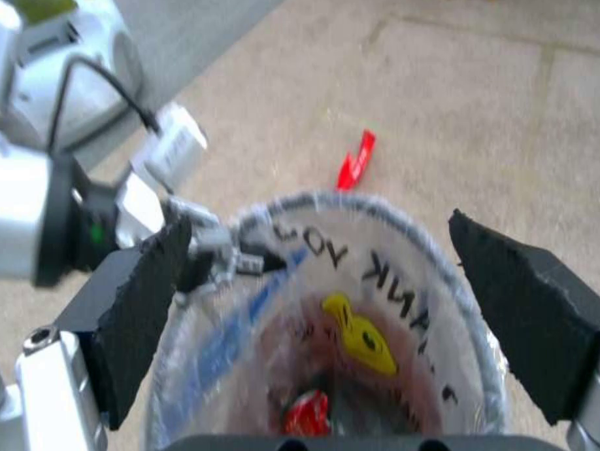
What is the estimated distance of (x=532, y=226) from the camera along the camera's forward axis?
0.76m

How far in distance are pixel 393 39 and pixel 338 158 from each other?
0.62m

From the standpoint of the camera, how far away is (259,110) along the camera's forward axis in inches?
43.94

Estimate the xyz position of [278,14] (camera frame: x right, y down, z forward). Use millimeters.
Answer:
(-102, -767, 1544)

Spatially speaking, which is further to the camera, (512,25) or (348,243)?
(512,25)

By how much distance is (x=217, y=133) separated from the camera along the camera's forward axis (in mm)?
1071

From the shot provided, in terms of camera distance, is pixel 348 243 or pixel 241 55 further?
pixel 241 55

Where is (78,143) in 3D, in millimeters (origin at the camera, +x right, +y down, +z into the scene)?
(-775, -215, 1104)

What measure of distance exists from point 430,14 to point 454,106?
1.806ft

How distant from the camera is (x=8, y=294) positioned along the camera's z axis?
2.528ft

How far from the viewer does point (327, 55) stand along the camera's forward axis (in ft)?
4.22

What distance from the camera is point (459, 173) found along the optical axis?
2.863 feet

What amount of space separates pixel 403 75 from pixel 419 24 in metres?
0.34

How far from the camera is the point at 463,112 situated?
40.06 inches

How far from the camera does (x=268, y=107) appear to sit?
1.13m

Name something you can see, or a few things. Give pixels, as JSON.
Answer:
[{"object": "red wrapper", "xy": [305, 414]}]

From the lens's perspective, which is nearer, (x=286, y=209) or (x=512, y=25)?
(x=286, y=209)

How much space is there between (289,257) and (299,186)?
22.71 inches
